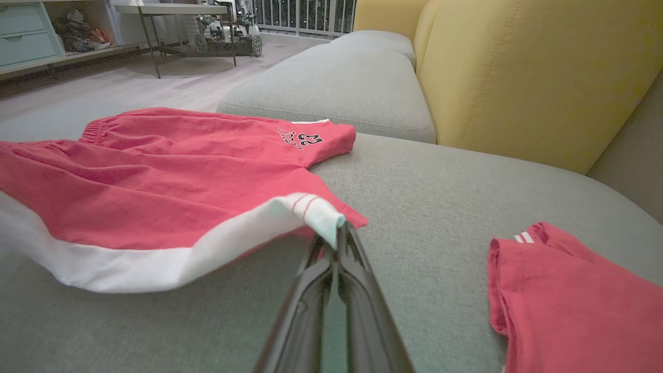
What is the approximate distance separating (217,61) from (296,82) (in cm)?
237.1

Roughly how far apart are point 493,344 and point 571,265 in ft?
0.301

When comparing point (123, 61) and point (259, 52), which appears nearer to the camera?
point (123, 61)

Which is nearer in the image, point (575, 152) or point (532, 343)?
point (532, 343)

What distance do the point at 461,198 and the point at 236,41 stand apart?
3129 mm

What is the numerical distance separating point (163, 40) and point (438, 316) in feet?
11.995

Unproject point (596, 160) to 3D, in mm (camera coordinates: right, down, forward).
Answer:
(563, -99, 520)

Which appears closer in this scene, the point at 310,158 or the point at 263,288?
the point at 263,288

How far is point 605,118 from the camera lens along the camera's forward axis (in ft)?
1.488

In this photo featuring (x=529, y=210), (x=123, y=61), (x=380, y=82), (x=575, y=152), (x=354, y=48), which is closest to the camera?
(x=529, y=210)

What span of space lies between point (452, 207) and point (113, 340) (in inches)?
12.02

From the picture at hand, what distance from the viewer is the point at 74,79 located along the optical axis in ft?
5.921

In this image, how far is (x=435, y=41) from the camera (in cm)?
105.4

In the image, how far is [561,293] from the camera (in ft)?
0.574

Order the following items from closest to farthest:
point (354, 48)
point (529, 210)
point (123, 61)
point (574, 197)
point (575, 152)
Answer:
point (529, 210) < point (574, 197) < point (575, 152) < point (354, 48) < point (123, 61)

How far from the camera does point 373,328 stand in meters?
0.060

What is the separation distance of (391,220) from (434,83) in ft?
2.441

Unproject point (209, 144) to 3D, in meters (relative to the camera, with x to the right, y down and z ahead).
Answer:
(-0.136, -0.070, 0.283)

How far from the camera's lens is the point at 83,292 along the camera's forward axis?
176 mm

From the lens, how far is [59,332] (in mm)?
158

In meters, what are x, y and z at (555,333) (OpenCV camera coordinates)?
(0.138, 0.078, 0.152)

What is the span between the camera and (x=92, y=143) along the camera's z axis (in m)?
0.239

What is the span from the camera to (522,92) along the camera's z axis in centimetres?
46.4
